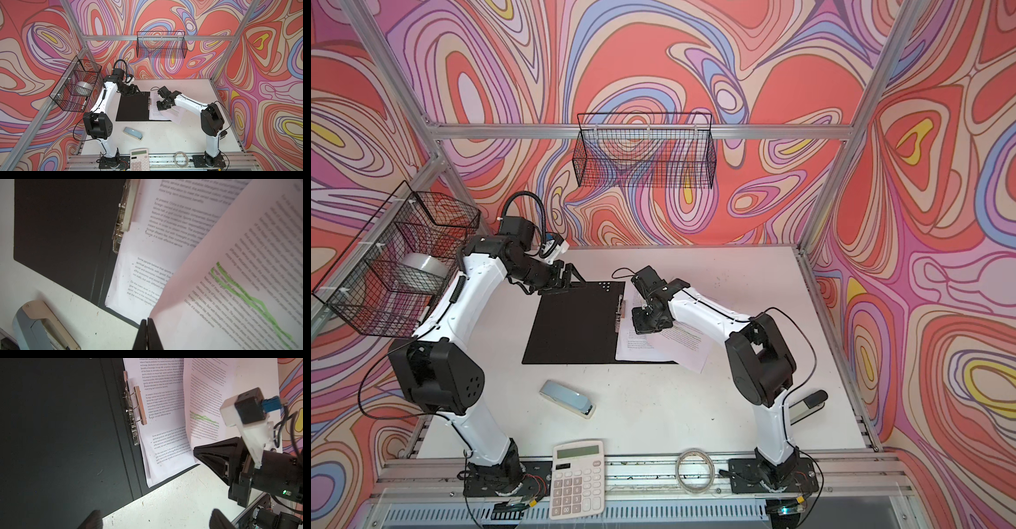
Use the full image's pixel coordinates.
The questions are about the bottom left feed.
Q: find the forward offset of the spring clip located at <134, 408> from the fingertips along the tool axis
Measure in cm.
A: I'd say 22.6 cm.
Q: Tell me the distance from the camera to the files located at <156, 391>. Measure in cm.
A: It's 33.6 cm away.
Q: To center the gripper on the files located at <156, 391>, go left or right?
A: Right, that's it.
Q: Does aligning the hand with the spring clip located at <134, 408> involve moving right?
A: no
